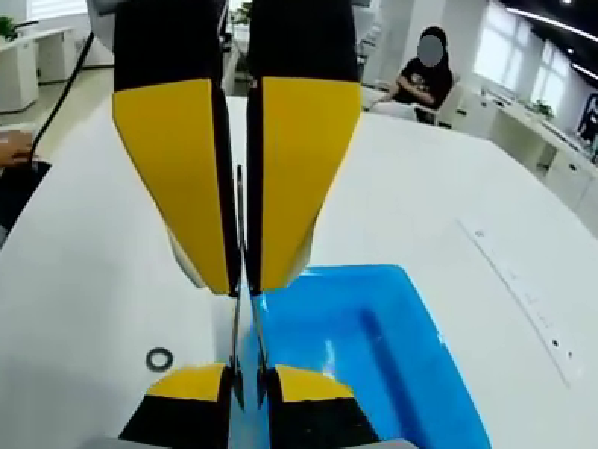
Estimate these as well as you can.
How far back from the lens is the washer located at [161, 357], in millimetres? No need to be exact. Leave out the unit. -> 194
I need to know if the container located at [372, 345] is closer than 100mm to the camera. Reply YES or NO. -> NO.
Find the real distance, not the image one, between the container located at [372, 345] and the washer located at [161, 357]. (in millimetres) No need to be exact. Leave out the unit. -> 160
